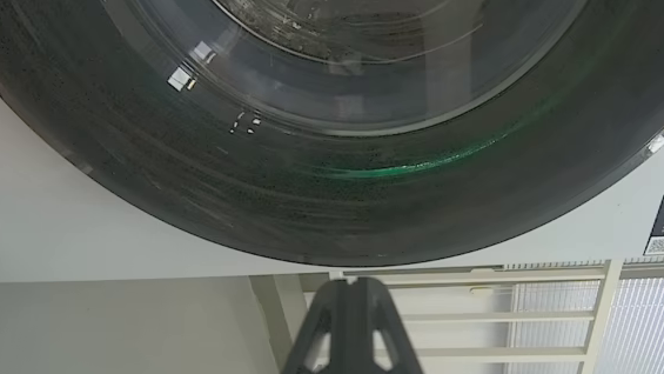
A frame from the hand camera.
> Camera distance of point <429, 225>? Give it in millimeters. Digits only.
398
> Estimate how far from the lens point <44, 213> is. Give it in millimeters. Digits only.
456
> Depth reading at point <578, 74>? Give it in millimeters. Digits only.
340
